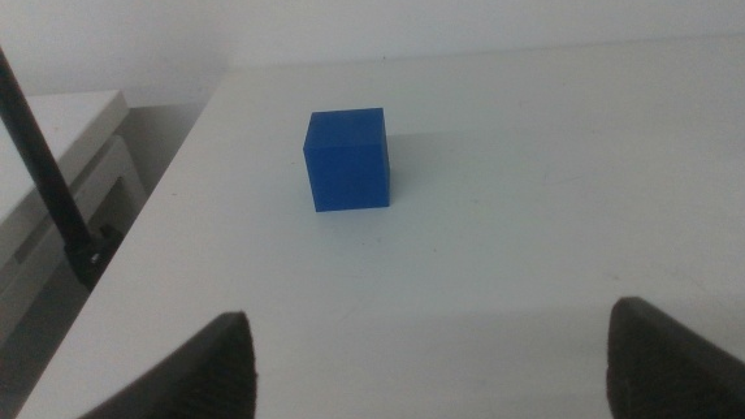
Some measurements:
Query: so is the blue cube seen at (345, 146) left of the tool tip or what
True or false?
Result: true
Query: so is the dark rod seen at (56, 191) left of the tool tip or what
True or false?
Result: true
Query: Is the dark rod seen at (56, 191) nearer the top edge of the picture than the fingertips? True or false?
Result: true
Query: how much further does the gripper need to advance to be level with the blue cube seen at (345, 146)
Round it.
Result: 0.25 m
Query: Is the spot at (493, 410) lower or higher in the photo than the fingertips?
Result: lower
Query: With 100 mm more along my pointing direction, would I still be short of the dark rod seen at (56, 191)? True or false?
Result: true
